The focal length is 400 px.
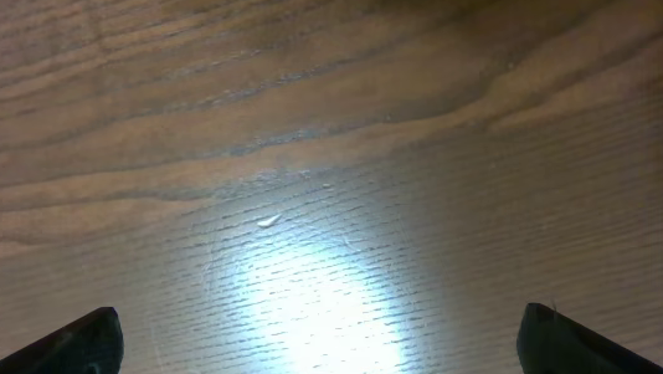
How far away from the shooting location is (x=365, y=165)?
0.205 metres

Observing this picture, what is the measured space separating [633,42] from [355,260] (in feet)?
0.549

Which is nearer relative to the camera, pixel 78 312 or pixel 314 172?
pixel 314 172

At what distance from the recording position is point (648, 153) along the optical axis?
0.203 meters

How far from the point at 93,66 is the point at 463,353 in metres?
0.250

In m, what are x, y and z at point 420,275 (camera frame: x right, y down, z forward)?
(0.048, 0.048, 0.220)

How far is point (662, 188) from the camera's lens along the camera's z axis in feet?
0.681

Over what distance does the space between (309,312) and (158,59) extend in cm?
15.5

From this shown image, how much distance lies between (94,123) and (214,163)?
0.209ft

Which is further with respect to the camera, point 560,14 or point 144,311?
point 144,311

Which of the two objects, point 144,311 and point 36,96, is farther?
point 144,311

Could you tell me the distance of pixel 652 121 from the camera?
199 millimetres

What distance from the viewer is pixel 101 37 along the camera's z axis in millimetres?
190

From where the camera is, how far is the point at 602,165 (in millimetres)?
205

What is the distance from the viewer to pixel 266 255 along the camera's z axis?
0.217 meters

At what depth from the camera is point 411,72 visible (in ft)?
0.635

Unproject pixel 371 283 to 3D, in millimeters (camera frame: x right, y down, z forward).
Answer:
(22, 53, 221)

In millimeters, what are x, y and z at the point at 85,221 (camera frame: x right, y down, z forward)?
(-134, 19, 213)

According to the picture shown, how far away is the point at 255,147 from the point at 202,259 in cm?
6.9

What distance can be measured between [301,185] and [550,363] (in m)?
0.142

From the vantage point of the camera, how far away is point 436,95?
196mm
